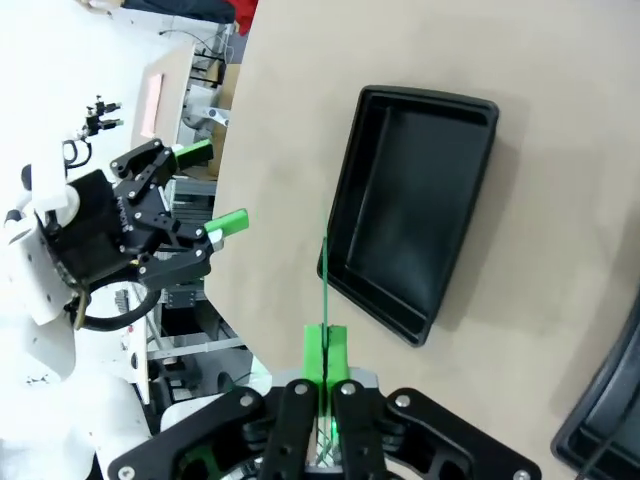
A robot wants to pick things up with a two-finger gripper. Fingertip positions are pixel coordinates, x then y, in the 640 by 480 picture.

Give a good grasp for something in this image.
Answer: [[434, 124], [448, 88]]

